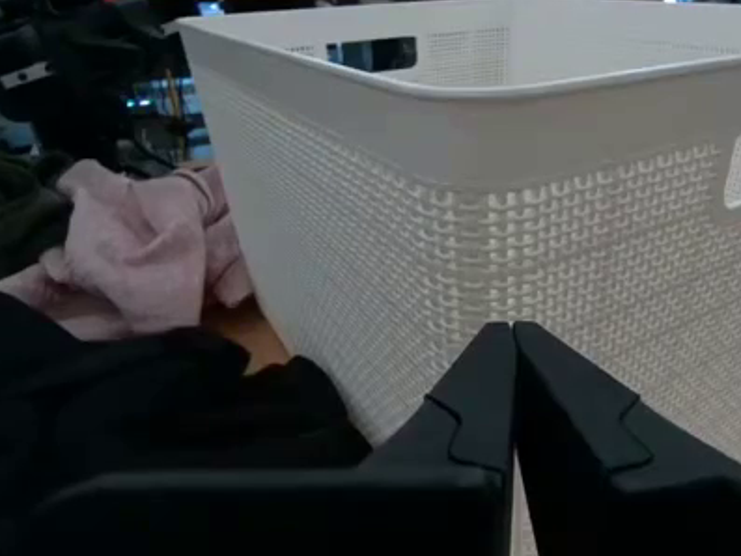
- Which direction along each gripper axis, and how far, to get the fingertips on the cloth @ 19,409 in cm?
= left: 21.7, down: 11.8, forward: 14.3
- Work out how far left or right the pink garment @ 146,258 is from the claw. Give it in cm.
= left: 22.6
- How far forward of the tool tip is the pink garment, along the tool axis in cm? Just the number.
= 29.5
